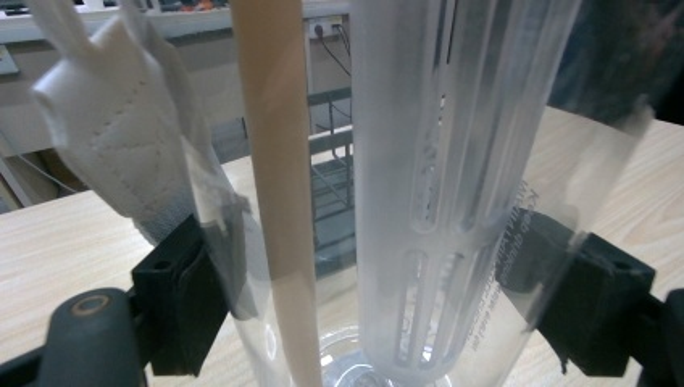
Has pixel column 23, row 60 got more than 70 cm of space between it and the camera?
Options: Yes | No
Yes
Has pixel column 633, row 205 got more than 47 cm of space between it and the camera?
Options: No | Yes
No
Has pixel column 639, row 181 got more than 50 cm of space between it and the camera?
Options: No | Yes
No
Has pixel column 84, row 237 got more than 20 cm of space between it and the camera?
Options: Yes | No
Yes
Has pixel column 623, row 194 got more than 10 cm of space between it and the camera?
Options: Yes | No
Yes
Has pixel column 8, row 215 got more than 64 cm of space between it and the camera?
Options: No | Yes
No
